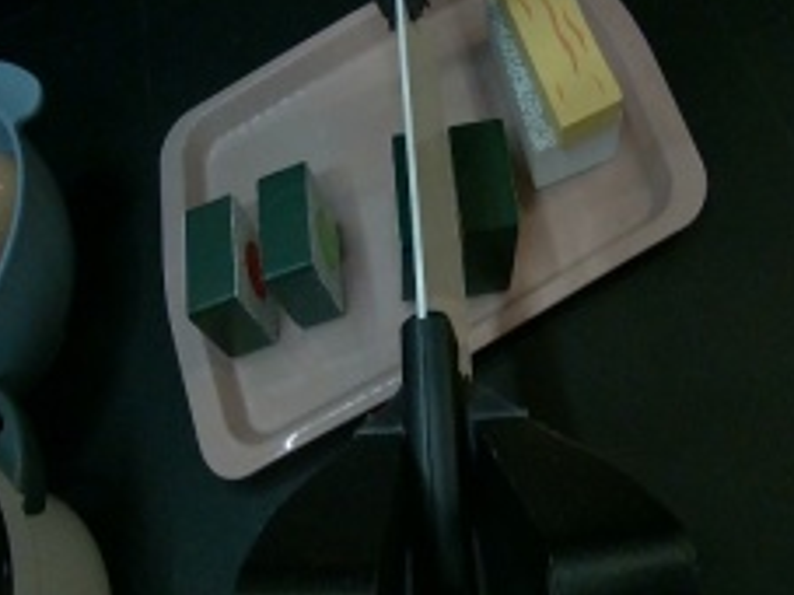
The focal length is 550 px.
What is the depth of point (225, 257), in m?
0.247
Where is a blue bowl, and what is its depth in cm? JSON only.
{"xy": [22, 306], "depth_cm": 26.4}
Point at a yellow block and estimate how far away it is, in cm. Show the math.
Position in the image: (578, 85)
Opposite edges: (527, 54), (587, 25)
Size in pixels = sqrt((587 - 527)**2 + (54 - 25)**2) = 67 px
Actual size ~ 3.1 cm
Depth = focal length * actual size / size in pixels = 550 * 3.1 / 67 = 25.4 cm
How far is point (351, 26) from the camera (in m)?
0.317
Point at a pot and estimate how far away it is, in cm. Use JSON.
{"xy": [43, 586], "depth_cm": 20.8}
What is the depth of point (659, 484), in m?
0.229
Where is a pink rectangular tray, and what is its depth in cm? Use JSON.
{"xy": [330, 103], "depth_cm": 31.8}
